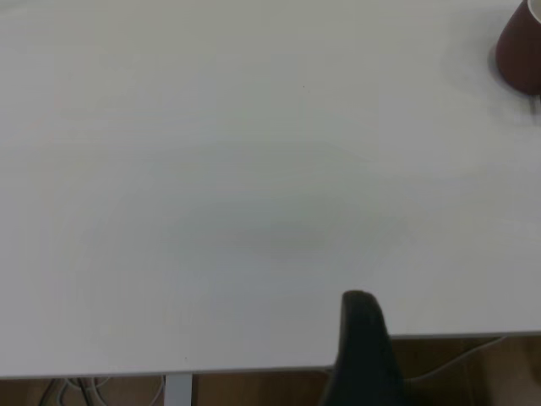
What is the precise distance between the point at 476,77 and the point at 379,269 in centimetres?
25.5

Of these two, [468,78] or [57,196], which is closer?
[57,196]

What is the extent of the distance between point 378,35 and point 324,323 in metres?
0.344

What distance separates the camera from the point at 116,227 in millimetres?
497

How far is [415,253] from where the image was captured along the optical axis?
485 mm

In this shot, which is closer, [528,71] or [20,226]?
[20,226]

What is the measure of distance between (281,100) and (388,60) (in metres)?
0.132

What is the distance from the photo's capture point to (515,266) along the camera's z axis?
0.480 meters

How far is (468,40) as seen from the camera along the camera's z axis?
1.961ft

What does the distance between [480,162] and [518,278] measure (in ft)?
0.403

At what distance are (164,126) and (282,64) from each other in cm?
15.1

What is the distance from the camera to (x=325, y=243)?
1.605 feet

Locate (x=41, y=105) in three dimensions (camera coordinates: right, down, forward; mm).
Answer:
(-251, -112, 560)

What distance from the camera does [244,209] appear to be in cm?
50.5

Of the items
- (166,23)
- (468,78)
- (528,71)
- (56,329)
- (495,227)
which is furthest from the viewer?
(166,23)

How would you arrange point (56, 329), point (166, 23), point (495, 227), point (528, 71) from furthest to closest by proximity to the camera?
point (166, 23), point (528, 71), point (495, 227), point (56, 329)

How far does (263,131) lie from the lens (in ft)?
1.788

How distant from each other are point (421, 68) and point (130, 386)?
2.889ft

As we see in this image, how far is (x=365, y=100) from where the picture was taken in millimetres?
562

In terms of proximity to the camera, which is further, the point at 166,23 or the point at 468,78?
the point at 166,23

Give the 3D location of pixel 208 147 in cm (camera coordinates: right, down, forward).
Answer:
(-7.0, -6.4, 53.7)

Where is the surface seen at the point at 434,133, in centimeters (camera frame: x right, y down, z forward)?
(16.5, -7.9, 54.3)

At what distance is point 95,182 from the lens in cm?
51.9
